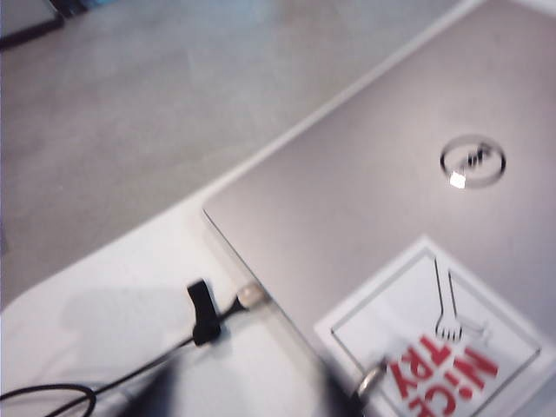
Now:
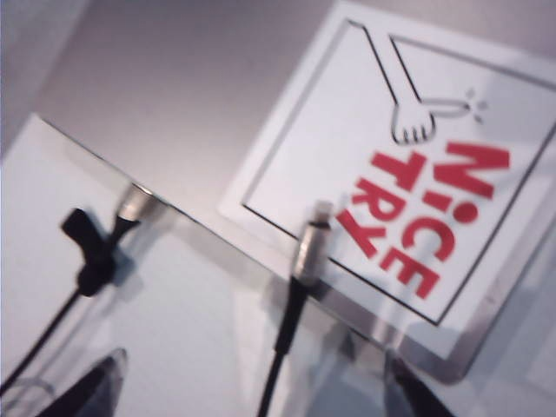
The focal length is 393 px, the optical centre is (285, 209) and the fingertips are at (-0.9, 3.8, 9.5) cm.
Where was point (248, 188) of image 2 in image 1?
[338, 323]
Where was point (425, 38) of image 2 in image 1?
[469, 281]
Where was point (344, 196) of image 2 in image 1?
[398, 354]
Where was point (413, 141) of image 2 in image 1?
[446, 337]
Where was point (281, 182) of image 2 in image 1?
[360, 328]
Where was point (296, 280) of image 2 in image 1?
[357, 396]
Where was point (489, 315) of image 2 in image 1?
out of view
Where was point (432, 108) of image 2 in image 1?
[462, 324]
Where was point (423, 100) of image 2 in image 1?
[458, 317]
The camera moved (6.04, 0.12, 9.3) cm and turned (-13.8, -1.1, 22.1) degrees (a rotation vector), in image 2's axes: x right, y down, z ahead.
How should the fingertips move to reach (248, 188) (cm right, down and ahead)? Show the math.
Same point in image 1: (338, 323)
Lens distortion: small
With the camera's turn undone = (338, 323) rotated by (13.8, 1.1, -22.1) degrees = (364, 199)
Parallax in x = 364 − 248 = 116 px
Pixels from centre = 364 − 285 = 79 px
Depth = (focal length × move right − pixels from centre × move ahead) / parallax = (393 × 6.04 − 79 × 9.3) / 116 = (2373.72 − 734.7) / 116 = 1639.02 / 116 = 14.1 cm
Right of the camera = (x − centre x) × depth / focal length = (248 − 285) × 14.1 / 393 = -1.3 cm
Down from the camera = (y − centre y) × depth / focal length = (188 − 209) × 14.1 / 393 = -0.8 cm
Offset = (right, down, depth) − fingertips = (-1.3, -0.8, 14.1) − (-0.9, 3.8, 9.5) = (-0.4, -4.6, 4.6) cm
Between the fingers? no
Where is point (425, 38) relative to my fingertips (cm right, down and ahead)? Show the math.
Same point in image 1: (469, 281)
Lens distortion: small
With the camera's turn undone = (469, 281) rotated by (13.8, 1.1, -22.1) degrees = (475, 111)
Parallax in y = 111 − 38 = 73 px
Pixels from centre = 111 − 209 = -98 px
Depth = (focal length × move down − pixels from centre × move ahead) / parallax = (393 × 0.12 − (-98) × 9.3) / 73 = (47.16 − (-911.4)) / 73 = 958.56 / 73 = 13.1 cm
Right of the camera = (x − centre x) × depth / focal length = (425 − 285) × 13.1 / 393 = 4.7 cm
Down from the camera = (y − centre y) × depth / focal length = (38 − 209) × 13.1 / 393 = -5.7 cm
Offset = (right, down, depth) − fingertips = (4.7, -5.7, 13.1) − (-0.9, 3.8, 9.5) = (5.6, -9.5, 3.6) cm
Between the fingers? no
